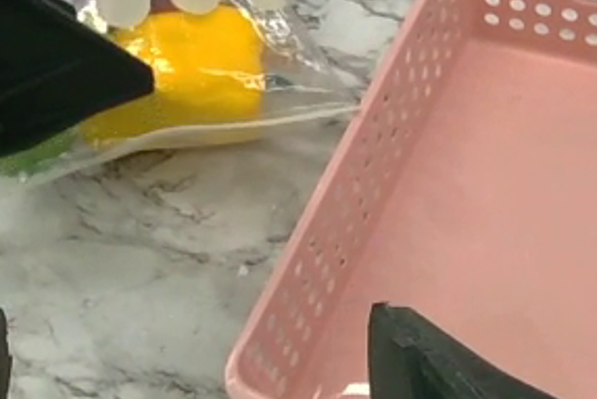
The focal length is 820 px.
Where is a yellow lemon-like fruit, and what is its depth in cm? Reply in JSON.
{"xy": [205, 59], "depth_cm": 42.9}
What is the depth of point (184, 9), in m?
0.432
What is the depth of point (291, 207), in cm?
49.0
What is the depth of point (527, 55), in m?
0.493
